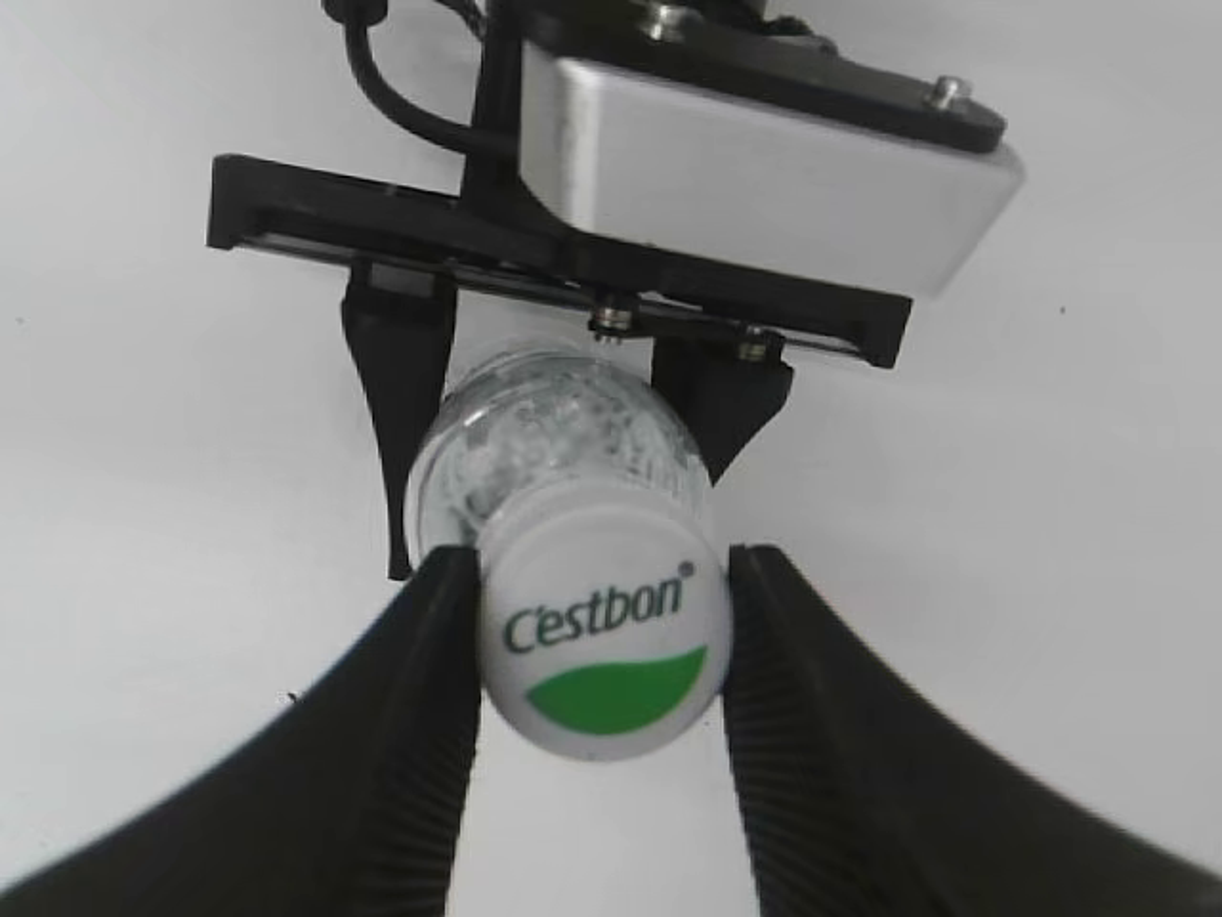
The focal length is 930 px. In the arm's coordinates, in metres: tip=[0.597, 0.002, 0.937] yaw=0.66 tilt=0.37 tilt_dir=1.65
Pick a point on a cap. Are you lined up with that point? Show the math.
Cap: at (606, 640)
Spot straight below the gripper: (607, 620)
Error right in the picture ≈ -0.003 m
Error up in the picture ≈ 0.002 m
Picture right, in the arm's axes = (cos(yaw), sin(yaw)) = (cos(0.66), sin(0.66)) = (0.790, 0.613)
Picture up, in the arm's axes = (-sin(yaw), cos(yaw)) = (-0.613, 0.790)
Move = error right × picture right + error up × picture up = -0.003 × (0.790, 0.613) + 0.002 × (-0.613, 0.790) = (-0.004, 0.000) m
New position = tip + move = (0.597, 0.002) + (-0.004, 0.000) = (0.593, 0.002) m
Length of the move = √((-0.004)² + 0.000²) = 0.004 m
Lined up (within 0.02 m)? 0.004 < 0.02, so yes
